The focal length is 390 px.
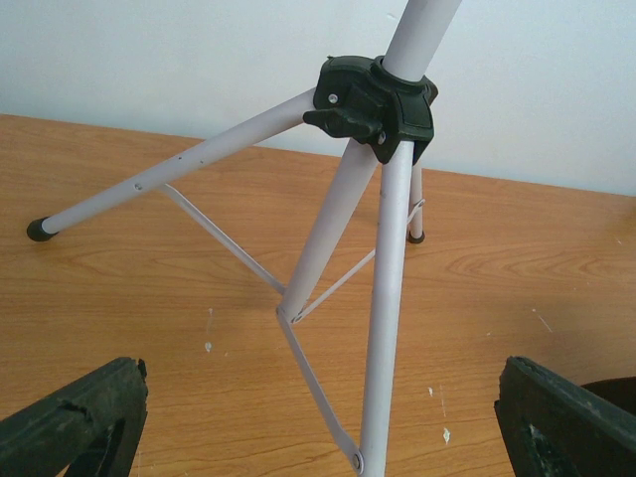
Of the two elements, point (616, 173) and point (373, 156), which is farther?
point (616, 173)

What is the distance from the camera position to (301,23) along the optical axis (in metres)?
0.421

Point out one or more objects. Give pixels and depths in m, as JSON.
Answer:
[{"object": "black hub", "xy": [383, 109], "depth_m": 0.162}]

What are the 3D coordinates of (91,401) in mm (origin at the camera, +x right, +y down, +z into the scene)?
(-43, 31, 74)

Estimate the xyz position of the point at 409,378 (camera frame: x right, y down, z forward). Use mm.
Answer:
(89, 130, 364)

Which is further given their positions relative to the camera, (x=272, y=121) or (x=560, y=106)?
(x=560, y=106)

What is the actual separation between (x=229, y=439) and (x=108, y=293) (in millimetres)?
159

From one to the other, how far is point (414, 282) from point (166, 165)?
0.304 meters

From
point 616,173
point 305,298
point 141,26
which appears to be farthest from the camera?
point 616,173

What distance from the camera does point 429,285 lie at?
0.450 meters

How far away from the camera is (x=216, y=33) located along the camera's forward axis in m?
0.415

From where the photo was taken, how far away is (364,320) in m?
0.391

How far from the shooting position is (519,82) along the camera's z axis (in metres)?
0.528

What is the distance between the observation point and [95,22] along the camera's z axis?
15.26 inches

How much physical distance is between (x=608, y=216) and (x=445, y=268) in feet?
1.442

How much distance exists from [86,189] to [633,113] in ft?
2.567

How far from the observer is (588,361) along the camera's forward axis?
44.5 cm

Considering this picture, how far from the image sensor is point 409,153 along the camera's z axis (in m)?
0.165
